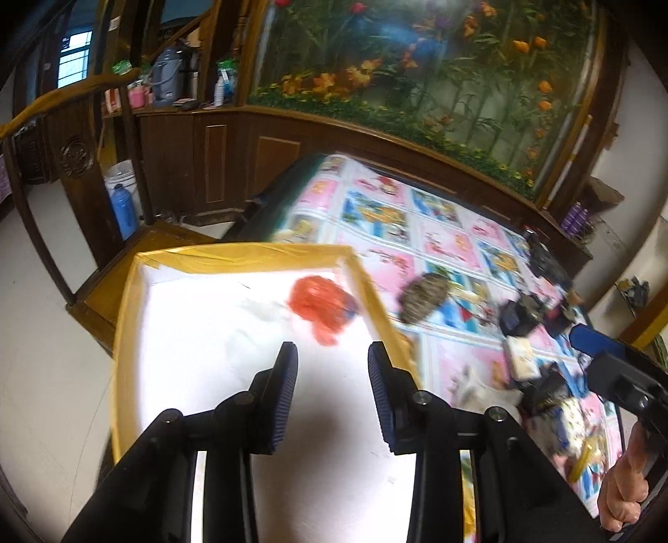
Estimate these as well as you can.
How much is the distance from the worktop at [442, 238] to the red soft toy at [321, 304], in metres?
Around 0.336 metres, point to point.

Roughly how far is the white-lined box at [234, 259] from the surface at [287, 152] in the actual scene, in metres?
It's about 1.187 metres.

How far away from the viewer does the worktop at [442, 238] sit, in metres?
Roughly 0.464 metres from the viewpoint.

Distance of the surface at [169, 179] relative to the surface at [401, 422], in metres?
About 1.648 metres apart.

